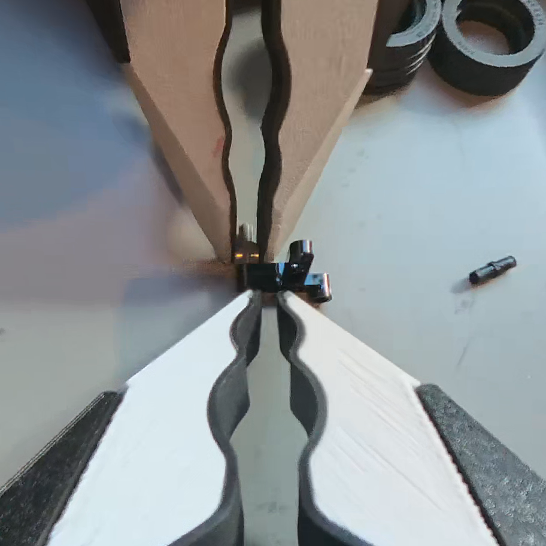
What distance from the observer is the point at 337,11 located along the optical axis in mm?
127

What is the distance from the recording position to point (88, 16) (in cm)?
20.3

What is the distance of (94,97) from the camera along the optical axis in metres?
0.189

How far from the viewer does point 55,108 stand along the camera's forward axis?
0.186 metres

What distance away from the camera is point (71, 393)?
0.146 meters

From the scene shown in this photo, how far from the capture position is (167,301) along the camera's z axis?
160 mm

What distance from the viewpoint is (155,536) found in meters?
0.063
